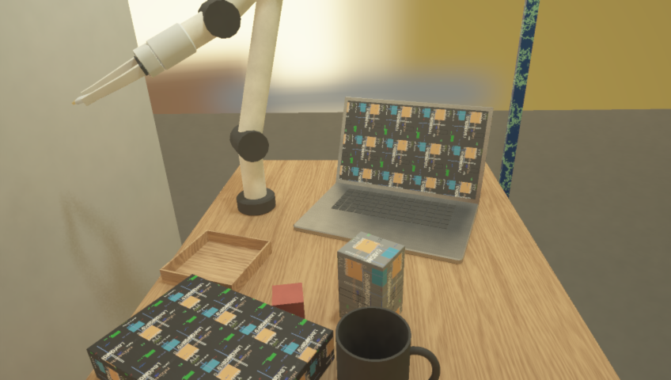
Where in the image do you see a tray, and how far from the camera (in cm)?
[218, 260], 84.2 cm

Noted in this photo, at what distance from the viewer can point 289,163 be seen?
4.224 feet

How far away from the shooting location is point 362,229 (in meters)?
0.91

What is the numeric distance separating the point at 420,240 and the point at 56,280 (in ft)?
2.47

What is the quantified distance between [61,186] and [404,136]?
2.508 ft

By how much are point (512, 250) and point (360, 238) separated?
0.36 meters

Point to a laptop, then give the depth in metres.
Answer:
[406, 176], 1.055 metres

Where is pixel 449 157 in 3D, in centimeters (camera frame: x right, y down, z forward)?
(26.6, -7.6, 101.2)

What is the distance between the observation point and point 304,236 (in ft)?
3.01

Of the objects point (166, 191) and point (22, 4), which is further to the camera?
point (166, 191)

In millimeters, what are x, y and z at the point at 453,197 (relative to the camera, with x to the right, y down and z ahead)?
(276, 18, 1016)

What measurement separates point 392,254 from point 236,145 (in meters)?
0.47

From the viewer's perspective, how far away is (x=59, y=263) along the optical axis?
2.980 ft

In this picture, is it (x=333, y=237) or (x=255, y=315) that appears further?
(x=333, y=237)

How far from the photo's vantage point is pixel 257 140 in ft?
3.08

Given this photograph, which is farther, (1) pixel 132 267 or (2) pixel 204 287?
(1) pixel 132 267

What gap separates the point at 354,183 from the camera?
1109 millimetres

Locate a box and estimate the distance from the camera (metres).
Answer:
[370,274], 0.616 metres

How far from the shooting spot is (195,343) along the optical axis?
0.58 metres

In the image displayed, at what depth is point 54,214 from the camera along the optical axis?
0.89 m
